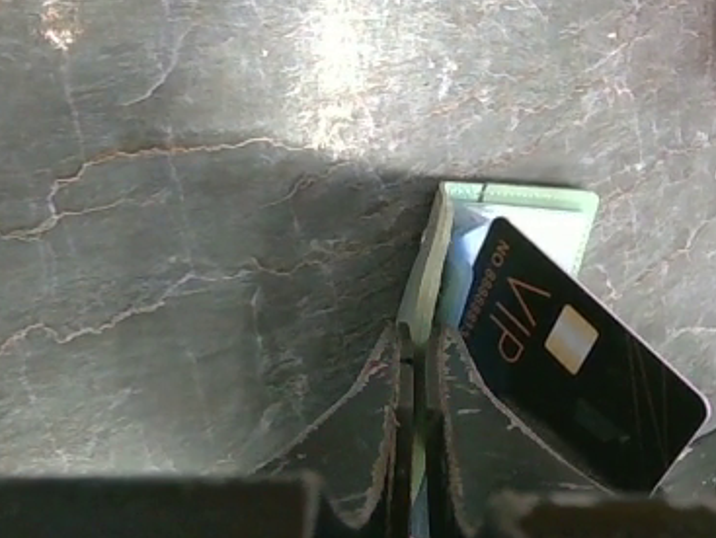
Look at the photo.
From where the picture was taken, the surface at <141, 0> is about 15 cm away.
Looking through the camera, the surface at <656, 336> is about 33 cm away.
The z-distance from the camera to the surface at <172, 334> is 18 cm.
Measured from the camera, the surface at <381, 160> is 20 cm away.
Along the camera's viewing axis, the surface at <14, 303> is 16 cm out.
